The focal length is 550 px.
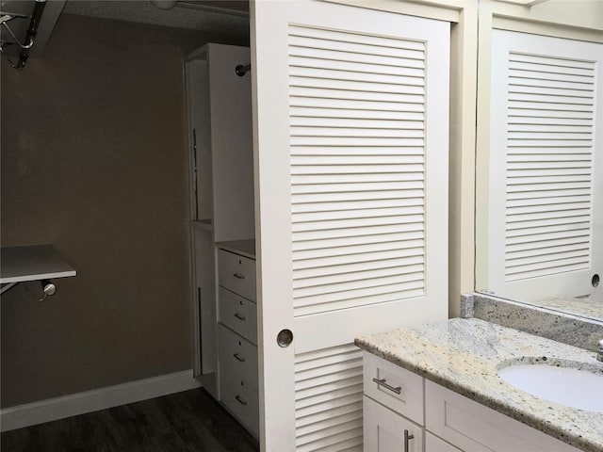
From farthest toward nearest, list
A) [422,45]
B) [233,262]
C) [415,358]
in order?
[233,262]
[422,45]
[415,358]

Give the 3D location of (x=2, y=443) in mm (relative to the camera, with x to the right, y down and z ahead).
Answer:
(-1529, 1115, 2830)

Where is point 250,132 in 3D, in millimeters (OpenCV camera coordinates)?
(-297, -543, 3207)

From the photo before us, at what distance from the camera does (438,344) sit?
1.69m

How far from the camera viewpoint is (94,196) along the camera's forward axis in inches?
124

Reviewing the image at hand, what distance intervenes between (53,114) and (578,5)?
8.42ft

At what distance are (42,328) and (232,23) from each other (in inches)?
80.9

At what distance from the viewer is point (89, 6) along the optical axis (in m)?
2.90

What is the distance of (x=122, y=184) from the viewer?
3.21 metres

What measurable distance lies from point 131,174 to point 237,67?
0.88 m

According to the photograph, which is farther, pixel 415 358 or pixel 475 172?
pixel 475 172

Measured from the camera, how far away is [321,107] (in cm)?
168

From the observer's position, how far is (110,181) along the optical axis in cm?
318

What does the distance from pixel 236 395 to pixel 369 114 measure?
1802 mm

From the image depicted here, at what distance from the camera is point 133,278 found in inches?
129

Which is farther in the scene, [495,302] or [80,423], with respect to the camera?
[80,423]

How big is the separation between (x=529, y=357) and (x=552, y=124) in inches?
29.6

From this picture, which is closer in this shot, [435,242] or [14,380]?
[435,242]

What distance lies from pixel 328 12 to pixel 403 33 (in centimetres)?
29

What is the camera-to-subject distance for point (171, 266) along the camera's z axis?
3.38 m

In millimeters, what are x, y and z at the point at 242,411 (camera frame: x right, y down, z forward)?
(-306, 967, 2877)

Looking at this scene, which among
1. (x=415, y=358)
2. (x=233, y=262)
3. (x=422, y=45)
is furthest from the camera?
(x=233, y=262)

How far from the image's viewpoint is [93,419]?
10.1 feet
